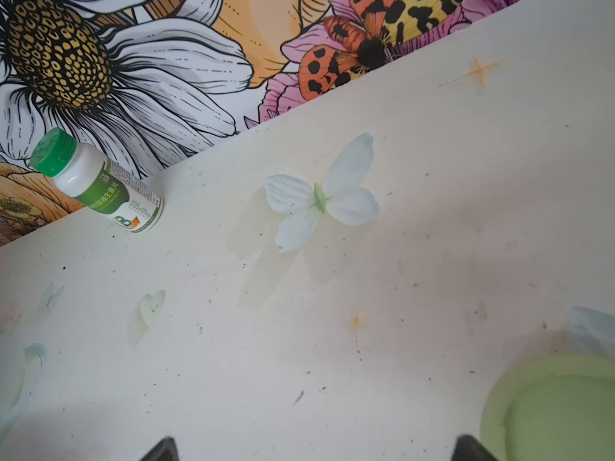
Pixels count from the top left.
### Hey, are your fingertips off to the right of the loose pale green lid seen at (591, 444)? (yes/no)
No.

### Which direction, right or left, would a robot push the printed white butterfly seen at (322, 197) to get it to the loose pale green lid seen at (591, 444)?
right

### What vertical direction in the picture is the loose pale green lid seen at (591, 444) from the printed white butterfly seen at (322, 197), up or down?
down

### If the gripper picked up the loose pale green lid seen at (591, 444), would it bring it closer to the camera or farther from the camera to place it at the printed white butterfly seen at (322, 197)?
farther

